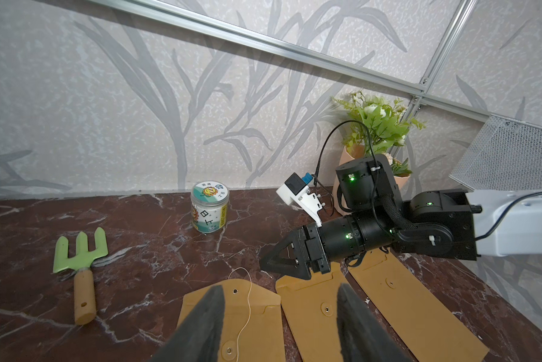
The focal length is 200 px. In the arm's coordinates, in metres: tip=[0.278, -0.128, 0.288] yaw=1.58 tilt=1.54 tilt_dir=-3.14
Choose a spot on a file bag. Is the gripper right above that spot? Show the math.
File bag: at (260, 323)
Where the gripper would land: below the picture
Offset right in the picture ≈ 0.031 m
Offset up in the picture ≈ 0.133 m
Picture right, in the arm's axes = (cos(yaw), sin(yaw)) = (cos(1.58), sin(1.58)) = (-0.009, 1.000)
Picture up, in the arm's axes = (-sin(yaw), cos(yaw)) = (-1.000, -0.009)
Move = offset right × picture right + offset up × picture up = 0.031 × (-0.009, 1.000) + 0.133 × (-1.000, -0.009) = (-0.133, 0.030) m
New position = tip + move = (0.278, -0.128) + (-0.133, 0.030) = (0.145, -0.098) m
Distance to move = √((-0.133)² + 0.030²) = 0.136 m
Lined up (within 0.02 m)? 0.136 ≥ 0.02, so no
